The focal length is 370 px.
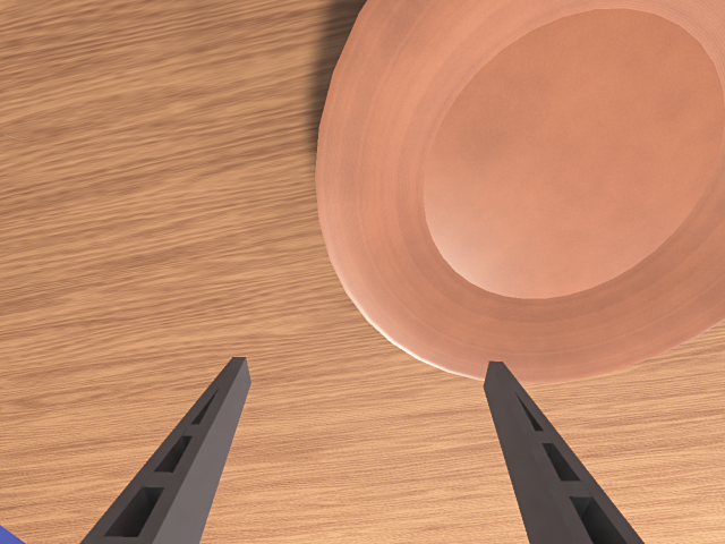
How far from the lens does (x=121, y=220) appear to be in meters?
0.206

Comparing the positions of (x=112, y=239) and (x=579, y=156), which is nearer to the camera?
(x=579, y=156)

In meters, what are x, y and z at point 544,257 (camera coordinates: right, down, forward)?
(0.105, -0.008, 0.211)

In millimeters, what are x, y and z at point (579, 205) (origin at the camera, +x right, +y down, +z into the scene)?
(116, -35, 195)

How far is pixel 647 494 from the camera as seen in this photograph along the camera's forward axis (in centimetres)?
34.3

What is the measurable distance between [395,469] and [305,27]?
33.2 cm

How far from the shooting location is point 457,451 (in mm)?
311

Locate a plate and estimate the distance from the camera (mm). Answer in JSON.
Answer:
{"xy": [529, 180], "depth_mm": 188}

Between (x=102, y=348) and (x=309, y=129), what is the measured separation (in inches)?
8.32

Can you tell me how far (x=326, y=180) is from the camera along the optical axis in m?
0.171

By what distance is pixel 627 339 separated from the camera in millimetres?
225

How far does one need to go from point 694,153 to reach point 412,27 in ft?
0.505

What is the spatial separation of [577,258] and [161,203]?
23.6cm

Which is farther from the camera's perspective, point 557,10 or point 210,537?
point 210,537

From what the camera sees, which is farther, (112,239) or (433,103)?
(112,239)

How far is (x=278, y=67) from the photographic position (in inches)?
6.57

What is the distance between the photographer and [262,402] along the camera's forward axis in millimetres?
282

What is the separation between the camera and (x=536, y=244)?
207 millimetres
